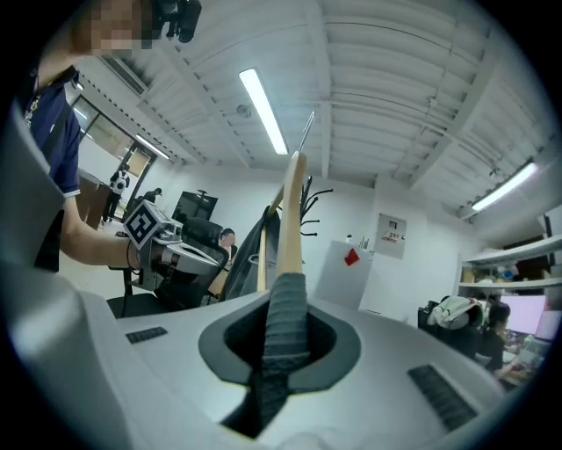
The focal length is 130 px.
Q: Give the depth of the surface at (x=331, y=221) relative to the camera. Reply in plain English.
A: Roughly 6.6ft.
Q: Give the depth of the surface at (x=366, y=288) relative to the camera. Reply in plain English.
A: Roughly 4.8ft.
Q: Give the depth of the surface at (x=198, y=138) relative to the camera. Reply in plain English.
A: Roughly 8.0ft.
